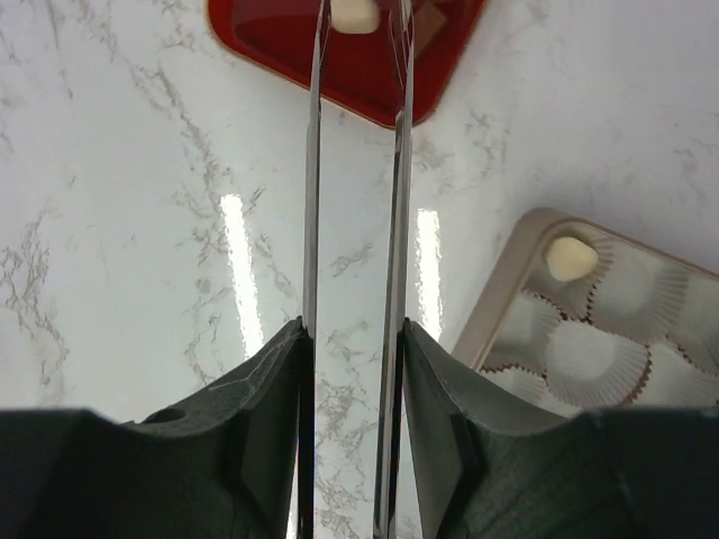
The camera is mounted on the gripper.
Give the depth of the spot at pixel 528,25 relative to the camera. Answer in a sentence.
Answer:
I'd say 0.291 m.
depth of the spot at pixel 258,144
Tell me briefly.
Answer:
0.324 m from the camera.
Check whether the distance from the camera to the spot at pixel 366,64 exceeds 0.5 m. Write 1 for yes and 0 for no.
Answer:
0
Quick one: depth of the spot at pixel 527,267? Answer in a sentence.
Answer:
It's 0.277 m away.
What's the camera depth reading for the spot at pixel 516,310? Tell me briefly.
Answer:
Roughly 0.336 m.
